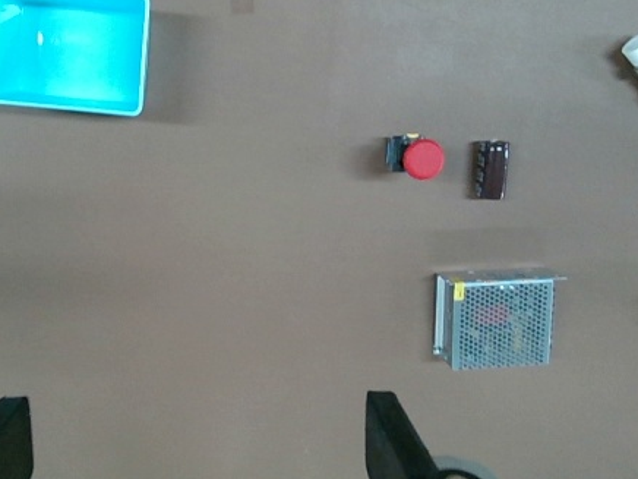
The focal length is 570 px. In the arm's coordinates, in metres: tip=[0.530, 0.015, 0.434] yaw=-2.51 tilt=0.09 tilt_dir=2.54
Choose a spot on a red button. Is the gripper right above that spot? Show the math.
Red button: pixel (416, 157)
Going straight down, the gripper lands at: (214, 178)
Offset right in the picture: about 0.189 m
Offset up in the picture: about 0.026 m
Picture right, in the arm's axes = (cos(yaw), sin(yaw)) = (cos(-2.51), sin(-2.51)) = (-0.807, -0.590)
Picture up, in the arm's axes = (-sin(yaw), cos(yaw)) = (0.590, -0.807)
Move = offset right * picture right + offset up * picture up = 0.189 * (-0.807, -0.590) + 0.026 * (0.590, -0.807) = (-0.137, -0.132) m
New position = tip + move = (0.530, 0.015) + (-0.137, -0.132) = (0.393, -0.117) m
Length of the move = sqrt((-0.137)^2 + (-0.132)^2) = 0.190 m
Lined up (within 0.02 m)? 0.190 >= 0.02, so no
